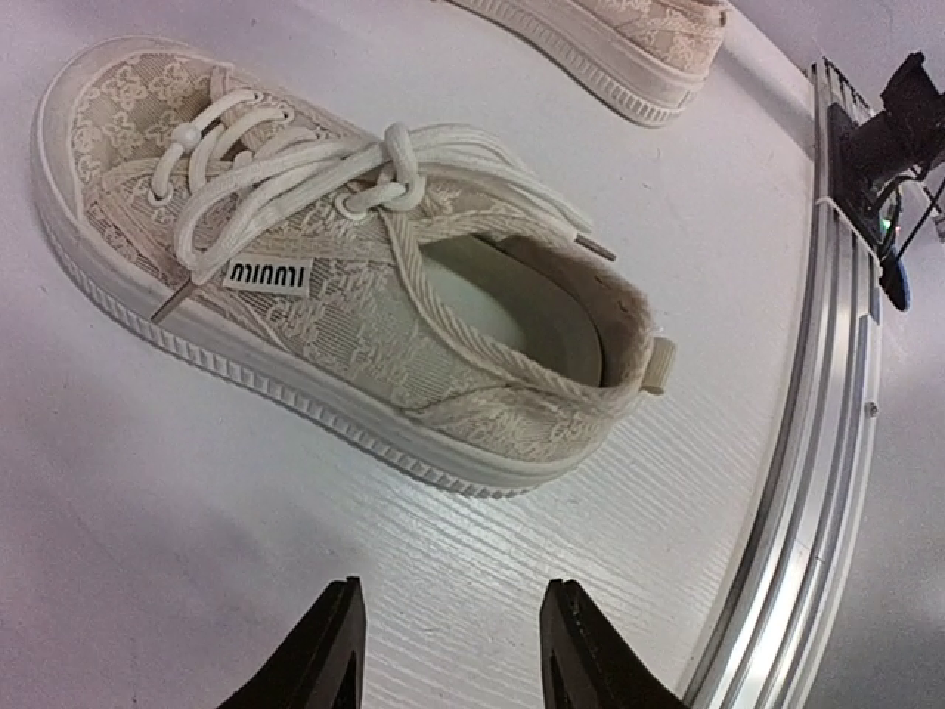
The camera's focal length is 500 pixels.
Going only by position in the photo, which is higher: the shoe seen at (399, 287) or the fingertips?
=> The shoe seen at (399, 287) is higher in the photo.
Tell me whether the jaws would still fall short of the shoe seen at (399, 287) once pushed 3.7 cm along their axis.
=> Yes.
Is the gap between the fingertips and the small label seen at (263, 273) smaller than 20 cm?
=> Yes.
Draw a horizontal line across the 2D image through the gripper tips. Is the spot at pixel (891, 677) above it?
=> No.
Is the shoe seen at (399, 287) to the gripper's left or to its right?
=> I'm going with left.
